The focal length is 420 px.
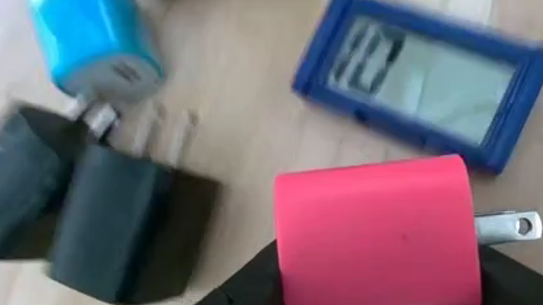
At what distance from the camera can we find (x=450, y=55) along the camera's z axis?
108 millimetres

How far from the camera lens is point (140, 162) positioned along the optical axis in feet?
0.373

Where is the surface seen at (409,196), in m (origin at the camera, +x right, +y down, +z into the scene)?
(0.027, 0.009, 0.080)

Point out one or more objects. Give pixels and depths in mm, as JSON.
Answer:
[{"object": "light blue charger", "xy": [93, 42], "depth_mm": 133}, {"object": "metal prongs", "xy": [509, 223], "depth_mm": 85}, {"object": "pink-red charger", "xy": [376, 260], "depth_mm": 79}]

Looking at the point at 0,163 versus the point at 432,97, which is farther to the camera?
the point at 0,163

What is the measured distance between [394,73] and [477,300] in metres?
0.063

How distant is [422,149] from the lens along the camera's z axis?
10.9 centimetres

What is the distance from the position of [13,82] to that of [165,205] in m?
0.109

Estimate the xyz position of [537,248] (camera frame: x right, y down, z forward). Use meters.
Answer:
(0.070, 0.025, 0.101)

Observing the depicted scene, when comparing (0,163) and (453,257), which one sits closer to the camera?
(453,257)

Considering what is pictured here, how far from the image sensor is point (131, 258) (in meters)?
0.111

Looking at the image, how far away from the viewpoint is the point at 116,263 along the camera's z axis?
111 millimetres

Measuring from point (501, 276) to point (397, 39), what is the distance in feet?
0.227

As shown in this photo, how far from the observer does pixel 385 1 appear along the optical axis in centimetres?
11.6

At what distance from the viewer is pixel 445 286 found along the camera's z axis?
76 millimetres

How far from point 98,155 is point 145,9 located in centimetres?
7.2

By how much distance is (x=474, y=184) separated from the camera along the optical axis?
0.363 ft
